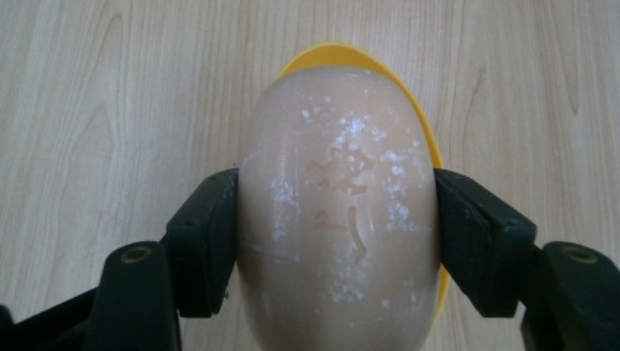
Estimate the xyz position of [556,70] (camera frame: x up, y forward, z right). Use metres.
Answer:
(0.065, 0.195, 0.154)

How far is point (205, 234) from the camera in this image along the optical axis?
2.69 inches

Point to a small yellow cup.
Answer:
[351,56]

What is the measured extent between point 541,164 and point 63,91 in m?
0.280

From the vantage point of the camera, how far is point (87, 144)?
175 mm

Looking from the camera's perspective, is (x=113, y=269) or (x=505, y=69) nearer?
(x=113, y=269)

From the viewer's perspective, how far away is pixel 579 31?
20.0 cm

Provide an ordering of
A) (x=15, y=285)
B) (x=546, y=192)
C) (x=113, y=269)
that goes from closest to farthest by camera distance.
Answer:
(x=113, y=269), (x=15, y=285), (x=546, y=192)

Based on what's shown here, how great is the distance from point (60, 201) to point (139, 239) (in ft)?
0.158

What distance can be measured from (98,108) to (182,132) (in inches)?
1.96

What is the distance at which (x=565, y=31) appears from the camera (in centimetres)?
20.0

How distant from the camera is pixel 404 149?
0.081 m

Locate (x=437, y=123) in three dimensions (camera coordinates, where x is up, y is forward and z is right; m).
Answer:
(0.031, 0.186, 0.076)

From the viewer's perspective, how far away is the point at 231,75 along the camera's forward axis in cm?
18.6

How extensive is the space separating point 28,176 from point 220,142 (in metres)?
0.104

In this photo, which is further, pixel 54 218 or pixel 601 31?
pixel 601 31

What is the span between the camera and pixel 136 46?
0.187 m

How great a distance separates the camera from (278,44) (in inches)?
7.50
